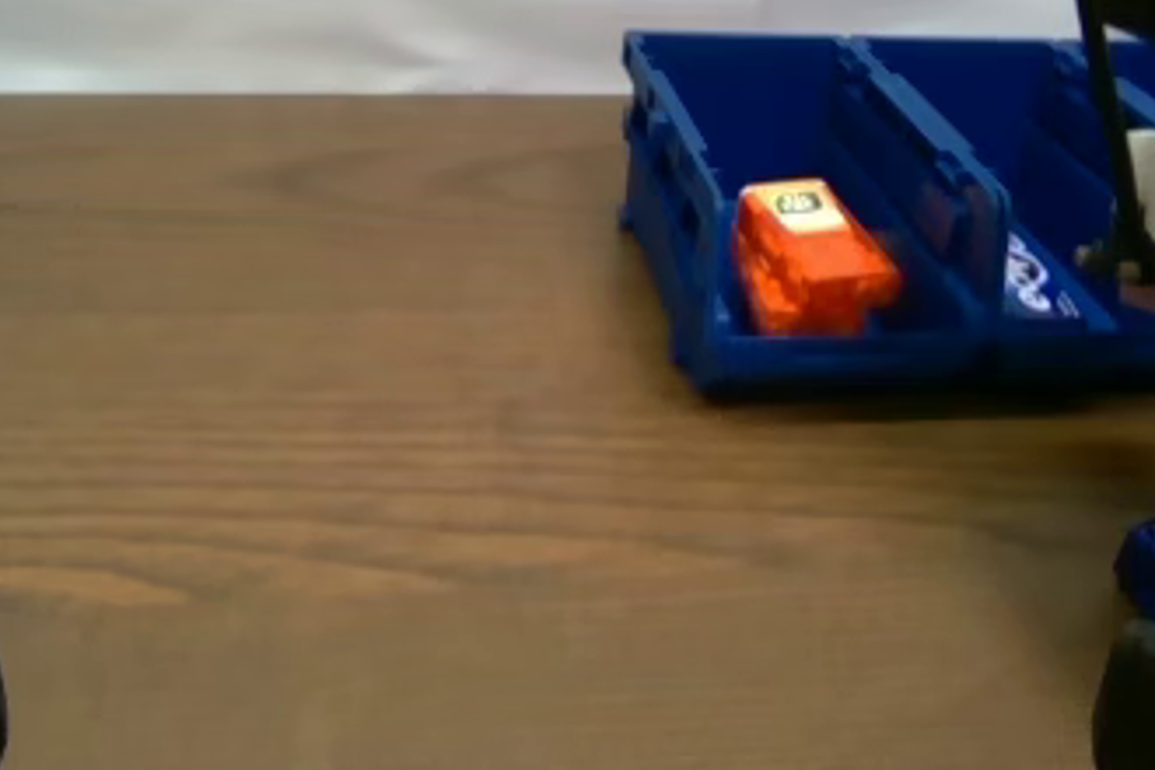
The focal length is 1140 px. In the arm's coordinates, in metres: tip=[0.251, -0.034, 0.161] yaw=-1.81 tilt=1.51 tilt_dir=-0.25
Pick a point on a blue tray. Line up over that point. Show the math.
Blue tray: pixel (943, 127)
Spot straight below the gripper: below the picture
Gap right in the picture ≈ 0.137 m
Gap up in the picture ≈ 0.323 m
Picture right, in the arm's axes = (cos(yaw), sin(yaw)) = (cos(-1.81), sin(-1.81)) = (-0.237, -0.972)
Picture up, in the arm's axes = (-sin(yaw), cos(yaw)) = (0.972, -0.237)
Move = gap right * picture right + gap up * picture up = 0.137 * (-0.237, -0.972) + 0.323 * (0.972, -0.237) = (0.281, -0.210) m
Goal = tip + move = (0.251, -0.034) + (0.281, -0.210) = (0.532, -0.244) m
Distance to move = sqrt(0.281^2 + (-0.210)^2) = 0.351 m
Lined up already (within 0.02 m)? 0.351 >= 0.02, so no
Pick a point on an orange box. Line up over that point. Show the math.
Orange box: pixel (817, 271)
Spot straight below the gripper: below the picture
Gap right in the picture ≈ 0.093 m
Gap up in the picture ≈ 0.282 m
Picture right, in the arm's axes = (cos(yaw), sin(yaw)) = (cos(-1.81), sin(-1.81)) = (-0.237, -0.972)
Picture up, in the arm's axes = (-sin(yaw), cos(yaw)) = (0.972, -0.237)
Move = gap right * picture right + gap up * picture up = 0.093 * (-0.237, -0.972) + 0.282 * (0.972, -0.237) = (0.252, -0.157) m
Goal = tip + move = (0.251, -0.034) + (0.252, -0.157) = (0.503, -0.191) m
Distance to move = sqrt(0.252^2 + (-0.157)^2) = 0.297 m
Lined up already (within 0.02 m)? 0.297 >= 0.02, so no
